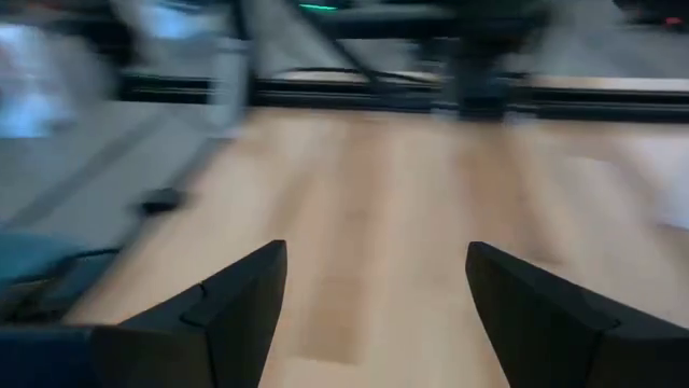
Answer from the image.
Operator: If you stretched a string from the surface at [249, 87] straight to the surface at [535, 294], how long would it be? (Unit: cm) Return JSON.
Robot: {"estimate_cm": 55.1}
Operator: i need the depth for the surface at [535, 294]
(Unit: cm) Return JSON.
Robot: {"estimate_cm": 7.4}
Operator: Which of the surface at [249, 87] and the surface at [136, 274] is at the greater distance from the camera? Return JSON.
Robot: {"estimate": "surface at [249, 87]"}
